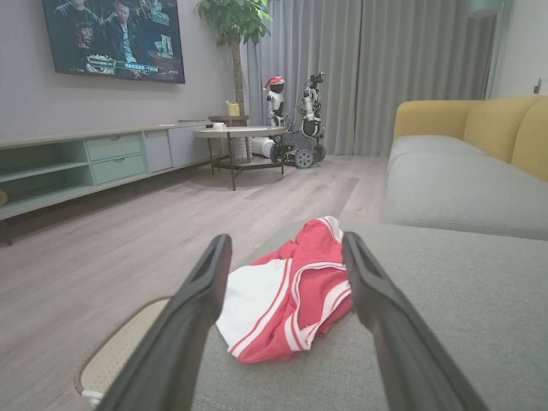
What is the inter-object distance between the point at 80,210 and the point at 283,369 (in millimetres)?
2109

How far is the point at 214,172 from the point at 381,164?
186.1cm

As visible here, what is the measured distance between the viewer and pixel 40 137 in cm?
153.3

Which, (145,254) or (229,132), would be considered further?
(229,132)

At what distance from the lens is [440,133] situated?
2.62m

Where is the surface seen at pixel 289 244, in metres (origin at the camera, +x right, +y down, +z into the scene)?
(0.025, 0.063, 0.448)

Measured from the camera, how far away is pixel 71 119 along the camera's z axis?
1.93 m

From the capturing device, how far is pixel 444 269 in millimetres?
394

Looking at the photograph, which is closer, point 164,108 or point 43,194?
point 43,194

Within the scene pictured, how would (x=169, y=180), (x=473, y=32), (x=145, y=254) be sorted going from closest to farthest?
1. (x=145, y=254)
2. (x=169, y=180)
3. (x=473, y=32)

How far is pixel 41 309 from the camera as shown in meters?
0.94

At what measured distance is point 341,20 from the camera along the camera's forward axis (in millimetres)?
3461

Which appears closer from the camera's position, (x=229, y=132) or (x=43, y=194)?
(x=43, y=194)

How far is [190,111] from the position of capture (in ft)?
9.88

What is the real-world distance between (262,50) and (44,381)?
4.20m

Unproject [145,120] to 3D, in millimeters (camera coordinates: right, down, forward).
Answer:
(-1122, -745, 2495)

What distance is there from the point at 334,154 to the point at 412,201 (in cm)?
322.4

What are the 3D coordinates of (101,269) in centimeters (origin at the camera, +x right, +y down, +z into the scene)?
(-72.7, 27.2, 118.1)

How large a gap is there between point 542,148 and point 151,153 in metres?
2.35

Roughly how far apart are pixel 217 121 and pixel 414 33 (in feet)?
8.19

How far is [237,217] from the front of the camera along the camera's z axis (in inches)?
67.20

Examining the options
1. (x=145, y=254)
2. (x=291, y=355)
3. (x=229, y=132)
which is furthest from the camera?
(x=229, y=132)

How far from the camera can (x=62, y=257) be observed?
1.29 m
